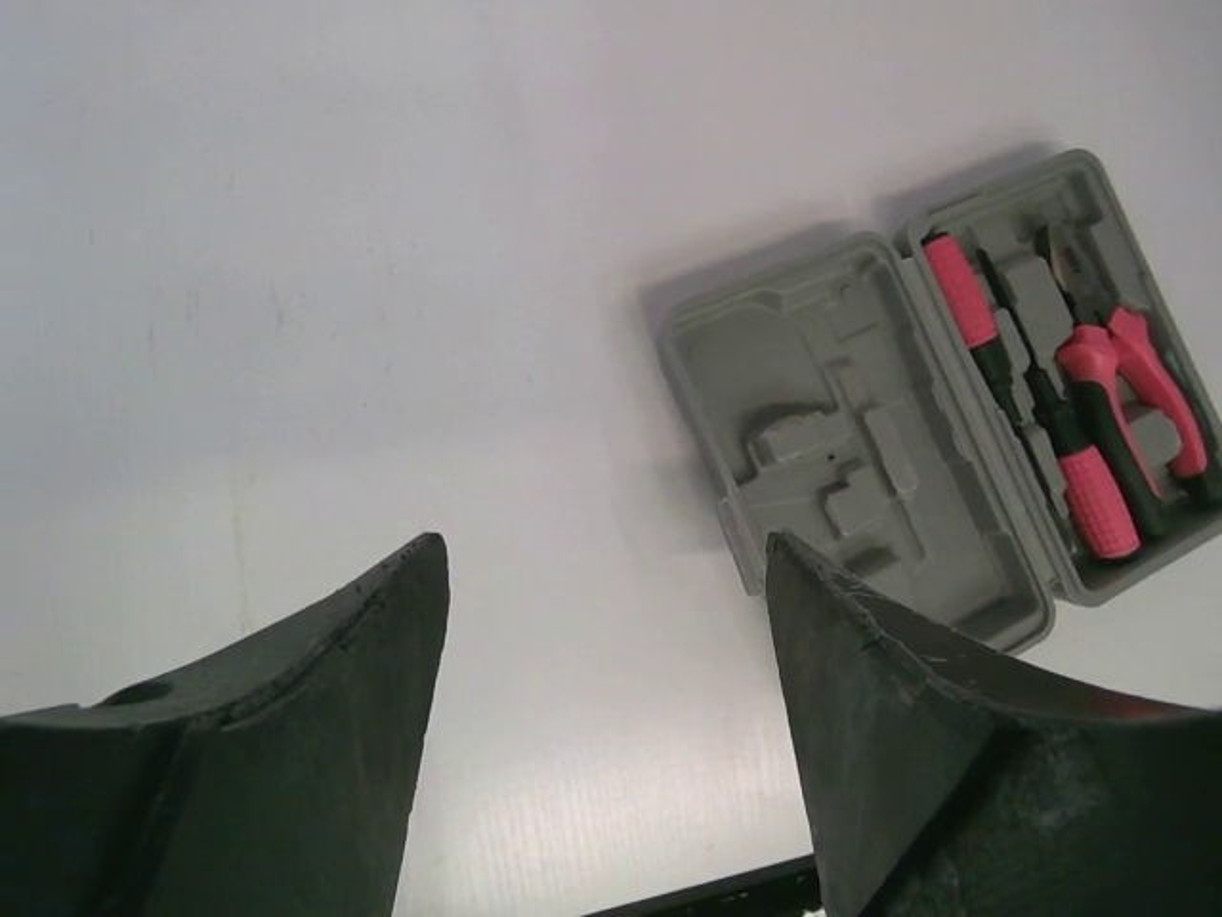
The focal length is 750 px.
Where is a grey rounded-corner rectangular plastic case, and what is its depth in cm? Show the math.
Position in the image: (833, 396)
Endpoints: (876, 236), (1035, 639)
Size in the image = sqrt((1035 - 876)^2 + (639 - 236)^2) = 433 px
Real size: about 19.7 cm
Depth = focal length * real size / size in the image = 750 * 19.7 / 433 = 34.1 cm
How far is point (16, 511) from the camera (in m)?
0.28
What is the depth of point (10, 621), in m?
0.27
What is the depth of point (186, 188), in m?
0.30
